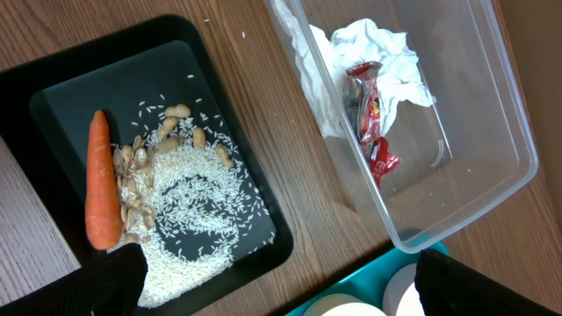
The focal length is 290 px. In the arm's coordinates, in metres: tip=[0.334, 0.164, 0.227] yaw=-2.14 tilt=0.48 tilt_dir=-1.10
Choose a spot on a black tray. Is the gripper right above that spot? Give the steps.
Black tray: at (46, 144)
Where the gripper would land: (227, 179)
Offset right in the picture ≈ -0.177 m
Offset up in the picture ≈ 0.037 m
Picture right, in the arm's axes = (cos(yaw), sin(yaw)) = (cos(-2.14), sin(-2.14)) = (-0.539, -0.842)
Picture up, in the arm's axes = (-sin(yaw), cos(yaw)) = (0.842, -0.539)
Move = offset right × picture right + offset up × picture up = -0.177 × (-0.539, -0.842) + 0.037 × (0.842, -0.539) = (0.127, 0.129) m
Target = tip + move = (0.334, 0.164) + (0.127, 0.129) = (0.461, 0.293) m
Length of the move = √(0.127² + 0.129²) = 0.181 m
Lined up (within 0.02 m)? 0.181 ≥ 0.02, so no
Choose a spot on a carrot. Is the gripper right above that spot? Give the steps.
Carrot: at (104, 224)
Where the gripper would land: (227, 179)
Offset right in the picture ≈ -0.118 m
Offset up in the picture ≈ -0.039 m
Picture right, in the arm's axes = (cos(yaw), sin(yaw)) = (cos(-2.14), sin(-2.14)) = (-0.539, -0.842)
Picture up, in the arm's axes = (-sin(yaw), cos(yaw)) = (0.842, -0.539)
Move = offset right × picture right + offset up × picture up = -0.118 × (-0.539, -0.842) + (-0.039) × (0.842, -0.539) = (0.031, 0.120) m
Target = tip + move = (0.334, 0.164) + (0.031, 0.120) = (0.365, 0.284) m
Length of the move = √(0.031² + 0.120²) = 0.124 m
Lined up (within 0.02 m)? 0.124 ≥ 0.02, so no
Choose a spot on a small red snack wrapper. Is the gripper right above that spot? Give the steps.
Small red snack wrapper: at (383, 162)
Where the gripper would land: (227, 179)
Offset right in the picture ≈ 0.166 m
Offset up in the picture ≈ 0.021 m
Picture right, in the arm's axes = (cos(yaw), sin(yaw)) = (cos(-2.14), sin(-2.14)) = (-0.539, -0.842)
Picture up, in the arm's axes = (-sin(yaw), cos(yaw)) = (0.842, -0.539)
Move = offset right × picture right + offset up × picture up = 0.166 × (-0.539, -0.842) + 0.021 × (0.842, -0.539) = (-0.072, -0.151) m
Target = tip + move = (0.334, 0.164) + (-0.072, -0.151) = (0.262, 0.013) m
Length of the move = √((-0.072)² + (-0.151)²) = 0.167 m
Lined up (within 0.02 m)? 0.167 ≥ 0.02, so no
